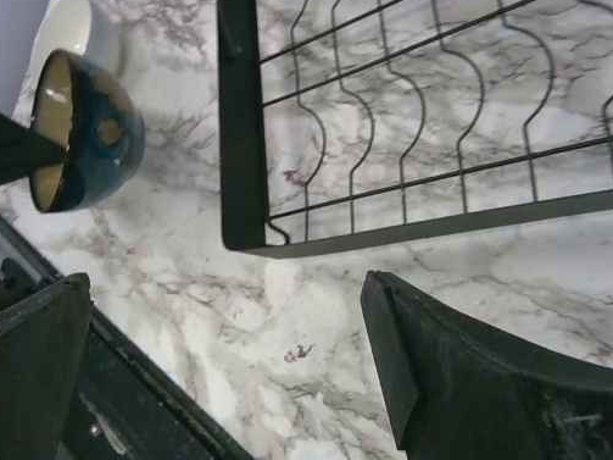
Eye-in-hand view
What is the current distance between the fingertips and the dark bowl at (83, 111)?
214 mm
